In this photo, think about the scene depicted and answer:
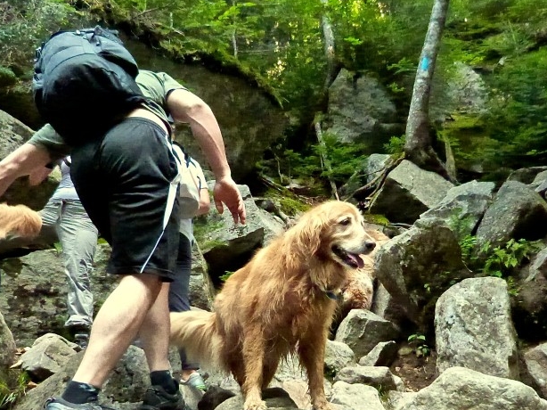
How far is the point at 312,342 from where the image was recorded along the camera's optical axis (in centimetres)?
387

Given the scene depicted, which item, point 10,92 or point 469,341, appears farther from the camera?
point 10,92

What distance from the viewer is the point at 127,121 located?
3.31 m

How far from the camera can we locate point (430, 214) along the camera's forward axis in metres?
8.02

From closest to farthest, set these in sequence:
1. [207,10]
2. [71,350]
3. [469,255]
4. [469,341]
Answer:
[71,350] → [469,341] → [469,255] → [207,10]

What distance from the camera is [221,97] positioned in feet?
37.0

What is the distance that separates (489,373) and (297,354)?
2.60 meters

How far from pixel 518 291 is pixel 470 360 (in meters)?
1.25

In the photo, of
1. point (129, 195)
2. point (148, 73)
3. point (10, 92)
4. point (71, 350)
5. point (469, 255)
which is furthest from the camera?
point (10, 92)

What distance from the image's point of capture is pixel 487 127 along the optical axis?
487 inches

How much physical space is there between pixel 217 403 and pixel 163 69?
23.9 ft

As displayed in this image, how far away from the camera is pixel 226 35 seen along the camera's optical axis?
12097 millimetres

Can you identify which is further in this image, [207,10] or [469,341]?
[207,10]

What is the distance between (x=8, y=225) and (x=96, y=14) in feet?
19.0

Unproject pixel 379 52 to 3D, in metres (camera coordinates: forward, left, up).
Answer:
(14.19, -2.35, 3.38)

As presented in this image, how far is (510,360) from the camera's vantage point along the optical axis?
5.82 meters

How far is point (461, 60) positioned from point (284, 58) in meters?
3.99

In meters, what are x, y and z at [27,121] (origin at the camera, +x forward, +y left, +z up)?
(9.44, 3.48, 1.17)

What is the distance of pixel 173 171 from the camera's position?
3.34 metres

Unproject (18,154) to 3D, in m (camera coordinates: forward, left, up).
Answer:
(3.60, 1.38, 0.27)

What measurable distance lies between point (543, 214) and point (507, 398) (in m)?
4.29

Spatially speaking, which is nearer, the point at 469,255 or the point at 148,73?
the point at 148,73

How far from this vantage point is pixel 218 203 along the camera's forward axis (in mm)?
4144
